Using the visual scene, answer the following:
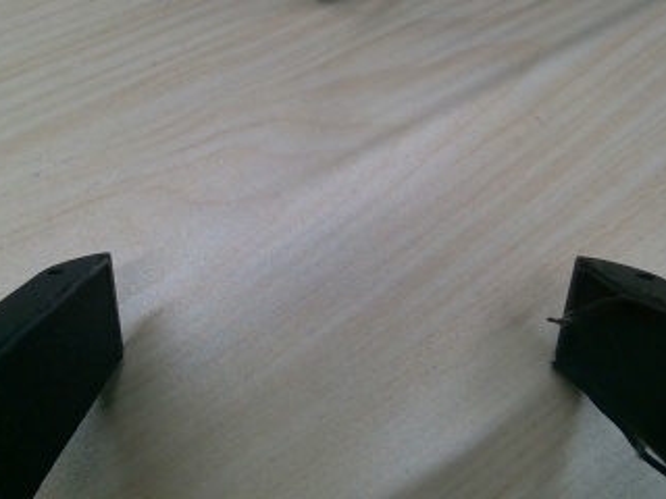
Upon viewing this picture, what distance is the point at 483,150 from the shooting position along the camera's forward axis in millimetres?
124

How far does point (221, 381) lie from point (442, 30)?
0.123 metres

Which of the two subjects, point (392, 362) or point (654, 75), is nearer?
point (392, 362)

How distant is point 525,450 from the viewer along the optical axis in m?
0.092

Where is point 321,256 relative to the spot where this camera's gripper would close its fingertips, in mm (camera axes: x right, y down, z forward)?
(-3, -6, -6)

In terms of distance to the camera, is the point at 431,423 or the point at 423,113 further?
the point at 423,113

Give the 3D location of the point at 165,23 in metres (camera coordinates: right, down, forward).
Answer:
(-0.054, -0.073, 0.141)

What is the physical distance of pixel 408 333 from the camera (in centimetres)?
10.1

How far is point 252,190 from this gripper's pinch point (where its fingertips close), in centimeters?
3.1

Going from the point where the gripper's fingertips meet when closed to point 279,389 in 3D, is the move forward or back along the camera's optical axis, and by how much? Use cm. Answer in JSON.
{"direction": "back", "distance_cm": 2.0}

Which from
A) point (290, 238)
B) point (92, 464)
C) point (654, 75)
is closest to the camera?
point (92, 464)

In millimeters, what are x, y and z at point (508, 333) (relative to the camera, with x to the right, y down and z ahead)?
(38, 19, 102)

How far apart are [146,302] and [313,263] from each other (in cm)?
3.9

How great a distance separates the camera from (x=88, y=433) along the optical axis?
0.087 meters

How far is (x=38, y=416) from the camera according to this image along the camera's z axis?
5.9 centimetres

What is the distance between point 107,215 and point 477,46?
119 millimetres

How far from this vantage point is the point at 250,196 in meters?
0.114

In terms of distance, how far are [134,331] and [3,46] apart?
0.108m

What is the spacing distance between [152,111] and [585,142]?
0.393ft

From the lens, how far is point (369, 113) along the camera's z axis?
0.128 metres

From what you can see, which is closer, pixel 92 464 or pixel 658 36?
pixel 92 464

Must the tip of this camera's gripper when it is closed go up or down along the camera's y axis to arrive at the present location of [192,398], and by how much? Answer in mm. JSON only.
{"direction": "down", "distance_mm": 23}

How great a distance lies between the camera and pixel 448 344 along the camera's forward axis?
100mm

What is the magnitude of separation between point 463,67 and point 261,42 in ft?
0.202

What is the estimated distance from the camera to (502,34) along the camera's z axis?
5.69 inches

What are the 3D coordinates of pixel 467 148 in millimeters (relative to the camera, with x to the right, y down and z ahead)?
(36, -27, 124)

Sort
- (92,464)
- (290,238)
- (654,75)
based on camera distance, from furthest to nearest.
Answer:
(654,75) > (290,238) > (92,464)
